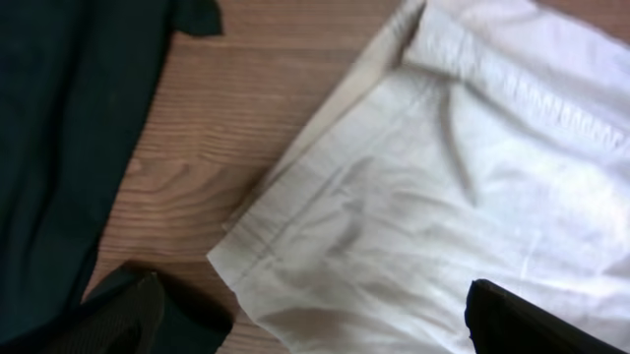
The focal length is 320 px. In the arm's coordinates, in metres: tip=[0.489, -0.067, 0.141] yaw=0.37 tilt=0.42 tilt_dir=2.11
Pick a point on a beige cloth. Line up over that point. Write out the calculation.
Beige cloth: pixel (447, 182)
Spot straight below the gripper: (329, 213)
Gap right in the image: about 0.086 m
Gap up in the image: about 0.026 m
Image right, in the arm's axes = (cos(yaw), sin(yaw)) = (cos(0.37), sin(0.37)) = (0.932, 0.362)
Image up, in the arm's axes = (-sin(yaw), cos(yaw)) = (-0.362, 0.932)
Move = gap right * image right + gap up * image up = 0.086 * (0.932, 0.362) + 0.026 * (-0.362, 0.932) = (0.071, 0.055) m
Target = tip + move = (0.489, -0.067) + (0.071, 0.055) = (0.560, -0.012) m
Distance to move = sqrt(0.071^2 + 0.055^2) = 0.090 m
Lined up already (within 0.02 m)? 0.090 >= 0.02, so no
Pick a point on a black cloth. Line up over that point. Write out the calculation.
Black cloth: pixel (84, 47)
Spot straight below the gripper: (329, 213)
Gap right in the image: about -0.182 m
Gap up in the image: about 0.123 m
Image right, in the arm's axes = (cos(yaw), sin(yaw)) = (cos(0.37), sin(0.37)) = (0.932, 0.362)
Image up, in the arm's axes = (-sin(yaw), cos(yaw)) = (-0.362, 0.932)
Move = gap right * image right + gap up * image up = -0.182 * (0.932, 0.362) + 0.123 * (-0.362, 0.932) = (-0.214, 0.049) m
Target = tip + move = (0.489, -0.067) + (-0.214, 0.049) = (0.275, -0.018) m
Distance to move = sqrt((-0.214)^2 + 0.049^2) = 0.220 m
Lined up already (within 0.02 m)? 0.220 >= 0.02, so no
